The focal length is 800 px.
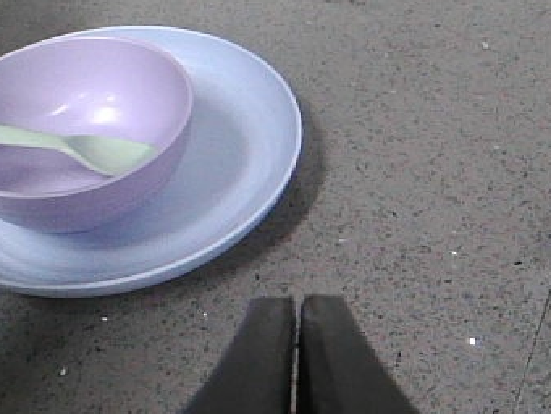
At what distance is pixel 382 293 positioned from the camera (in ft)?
1.300

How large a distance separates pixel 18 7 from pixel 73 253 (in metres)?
0.274

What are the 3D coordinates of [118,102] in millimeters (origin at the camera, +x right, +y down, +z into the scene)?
(-91, -61, 472)

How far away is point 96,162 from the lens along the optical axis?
17.11 inches

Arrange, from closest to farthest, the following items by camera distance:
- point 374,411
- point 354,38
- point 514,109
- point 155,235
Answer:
point 374,411
point 155,235
point 514,109
point 354,38

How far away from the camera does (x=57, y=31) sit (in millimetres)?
579

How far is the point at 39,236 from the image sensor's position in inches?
16.50

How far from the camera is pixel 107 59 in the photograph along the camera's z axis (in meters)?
0.466

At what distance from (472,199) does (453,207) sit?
1.3 cm

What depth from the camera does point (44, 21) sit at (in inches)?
23.17

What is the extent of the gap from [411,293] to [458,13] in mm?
267

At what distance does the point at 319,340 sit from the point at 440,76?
1.462 ft

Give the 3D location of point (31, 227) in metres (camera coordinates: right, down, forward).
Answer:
(-0.117, 0.009, 0.396)

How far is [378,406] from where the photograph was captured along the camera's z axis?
0.088 m

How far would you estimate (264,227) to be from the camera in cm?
43.2

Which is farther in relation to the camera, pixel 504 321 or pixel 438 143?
pixel 438 143

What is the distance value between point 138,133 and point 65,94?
4.9cm

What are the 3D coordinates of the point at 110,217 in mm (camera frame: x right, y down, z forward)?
(-80, 5, 396)

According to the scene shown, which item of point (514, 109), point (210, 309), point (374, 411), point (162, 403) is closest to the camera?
point (374, 411)

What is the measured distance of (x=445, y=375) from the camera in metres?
0.362

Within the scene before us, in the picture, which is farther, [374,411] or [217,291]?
[217,291]

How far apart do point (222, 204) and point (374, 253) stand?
0.279ft

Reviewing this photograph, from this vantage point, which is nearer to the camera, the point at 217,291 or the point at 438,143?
the point at 217,291
